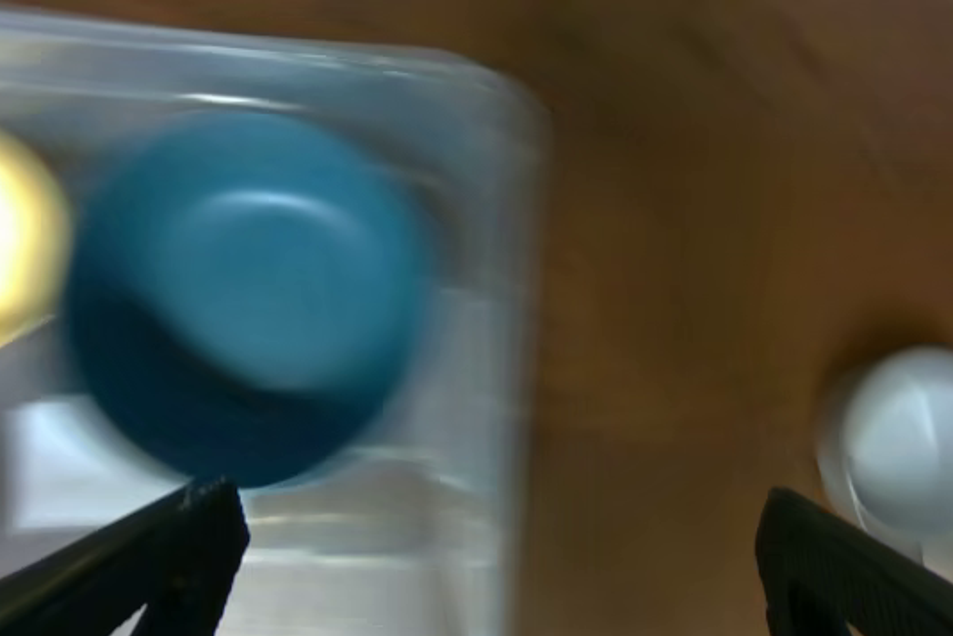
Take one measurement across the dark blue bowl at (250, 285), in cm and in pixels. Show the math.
Real size ≈ 16.2 cm
Edge pixels: (72, 258), (419, 337)
Apparent size = √((419 − 72)² + (337 − 258)²) = 356 px
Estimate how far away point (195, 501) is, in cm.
8.2
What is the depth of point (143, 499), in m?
0.337
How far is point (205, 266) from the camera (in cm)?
31.5
